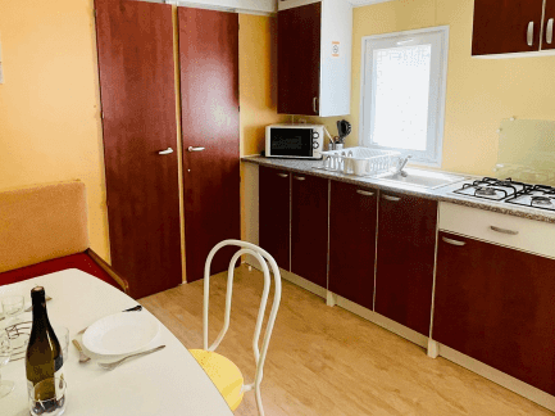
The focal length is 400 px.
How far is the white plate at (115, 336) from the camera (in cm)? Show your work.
Edges: (81, 343), (159, 324)
True size: about 24.7 cm
Size in the image = sqrt((159 - 81)^2 + (343 - 324)^2) = 80 px
Depth = focal length * true size / size in the image = 400 * 24.7 / 80 = 123.5 cm
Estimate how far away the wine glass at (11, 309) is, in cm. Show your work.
Edges: (7, 294), (7, 321)
True size: about 8.8 cm
Size in the image = 321 - 294 = 27 px
Depth = focal length * true size / size in the image = 400 * 8.8 / 27 = 130.4 cm
